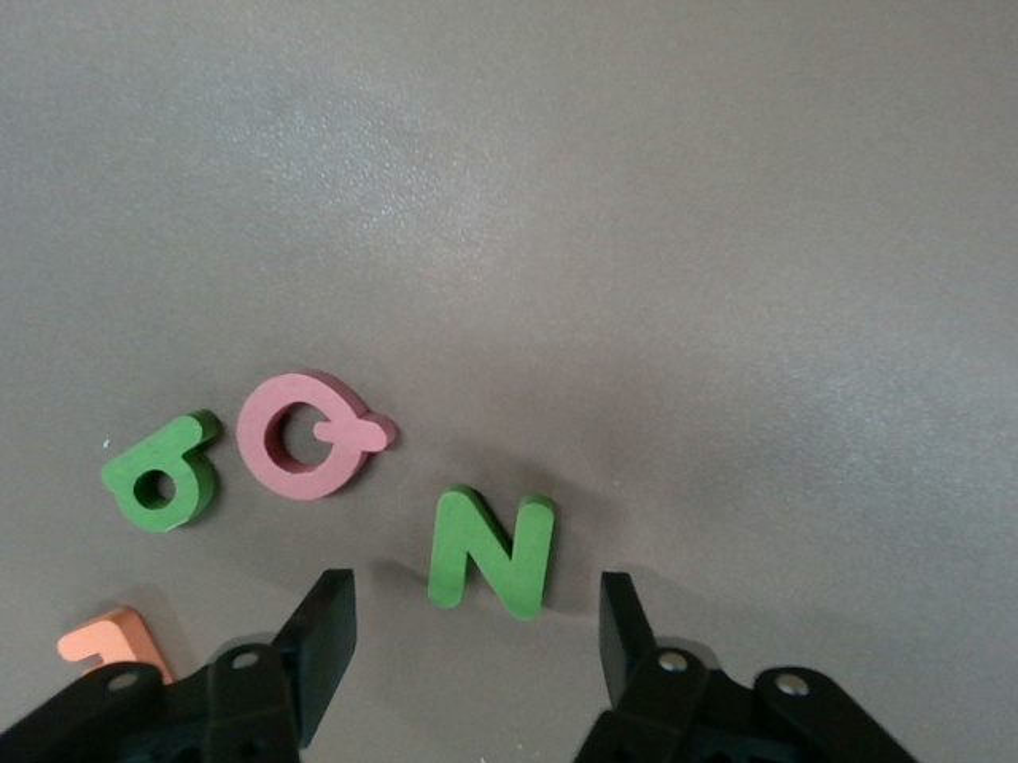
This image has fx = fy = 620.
Given a maximum jaw aperture of 1 cm, is the pink letter at (358,433) narrow enough to be grasped between the jaws?
a) Yes
b) No

b

How should the small green foam letter at (468,533) be displaced, using the camera's left/right, up/down and forward/back directions, so that it sits where the pink letter at (358,433) is?
a) 3 cm left, then 3 cm up, then 0 cm back
b) 3 cm right, then 3 cm up, then 0 cm back
c) 3 cm left, then 3 cm down, then 0 cm back
d) 3 cm right, then 3 cm down, then 0 cm back

a

